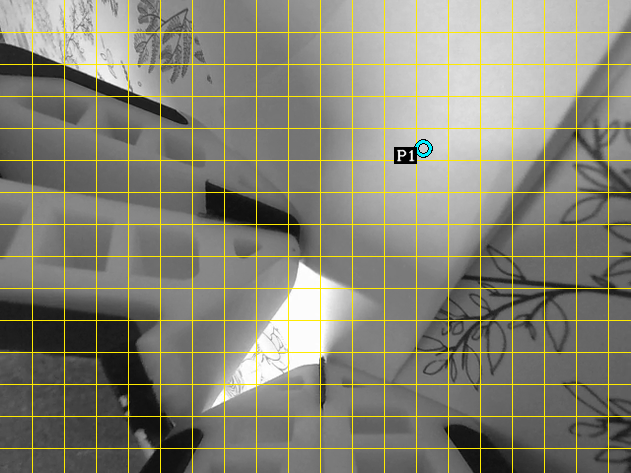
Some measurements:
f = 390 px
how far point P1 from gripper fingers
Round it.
6 centimetres.
